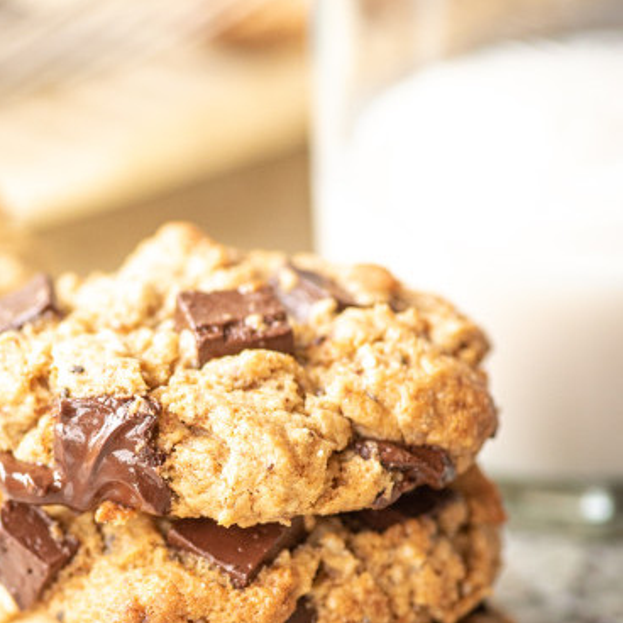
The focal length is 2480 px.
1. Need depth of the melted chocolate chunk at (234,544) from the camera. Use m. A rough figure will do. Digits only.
0.30
